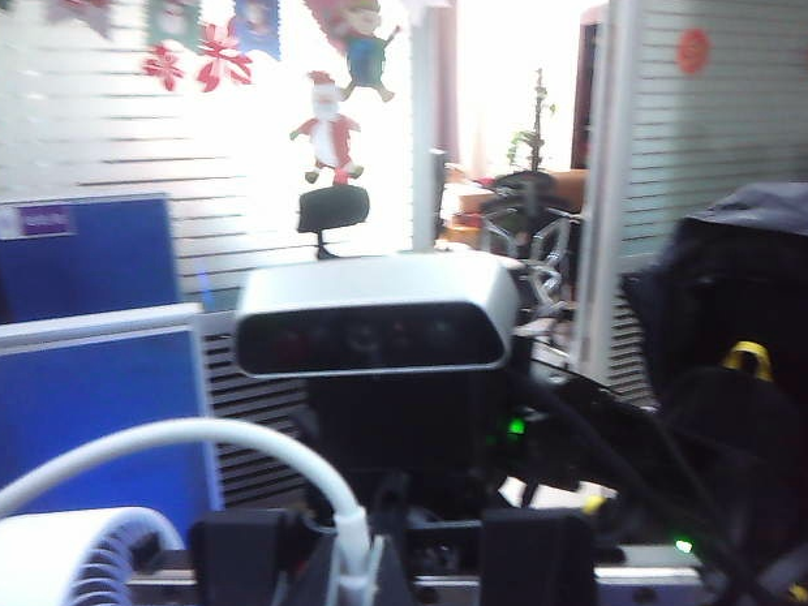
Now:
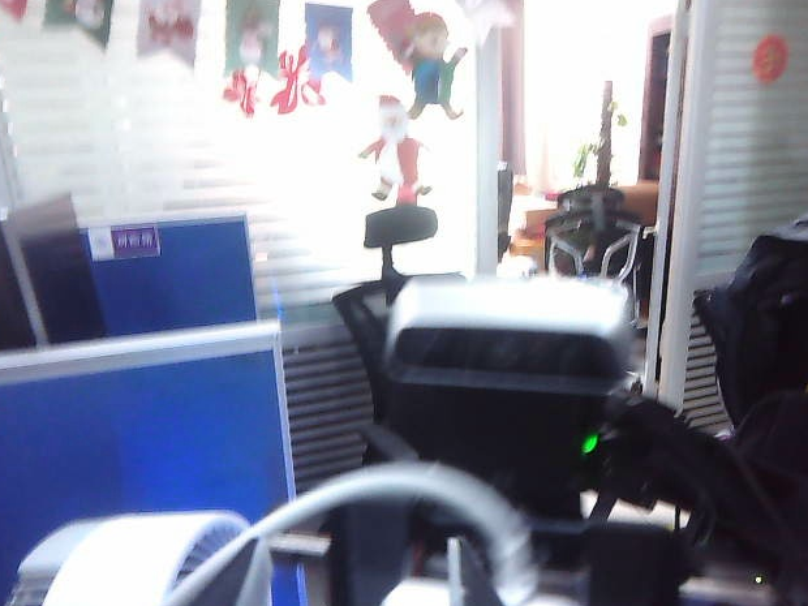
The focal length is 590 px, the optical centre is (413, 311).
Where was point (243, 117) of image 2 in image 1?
[164, 93]
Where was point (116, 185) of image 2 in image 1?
[24, 161]
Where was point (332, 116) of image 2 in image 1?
[261, 95]
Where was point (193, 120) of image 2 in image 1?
[109, 93]
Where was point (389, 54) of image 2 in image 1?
[319, 30]
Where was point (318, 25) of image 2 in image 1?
[244, 0]
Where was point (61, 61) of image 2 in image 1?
out of view
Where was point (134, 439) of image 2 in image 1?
[35, 430]
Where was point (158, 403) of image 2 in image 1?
[60, 390]
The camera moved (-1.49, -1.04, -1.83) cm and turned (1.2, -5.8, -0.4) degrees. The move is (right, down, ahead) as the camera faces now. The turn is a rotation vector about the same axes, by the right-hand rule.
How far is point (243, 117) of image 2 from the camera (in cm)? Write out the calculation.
Match in image 1: (164, 93)
Lens distortion: small
With the camera's turn undone = (164, 93) rotated by (-1.2, 5.8, 0.4) degrees = (235, 113)
Disparity in x = 235 - 243 = -8 px, too small to triangulate
Depth by eye ≈ 169.3 cm
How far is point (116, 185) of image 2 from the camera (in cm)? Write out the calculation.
Match in image 1: (24, 161)
Lens distortion: small
With the camera's turn undone = (24, 161) rotated by (-1.2, 5.8, 0.4) degrees = (107, 180)
Disparity in x = 107 - 116 = -9 px, too small to triangulate
Depth by eye ≈ 168.4 cm
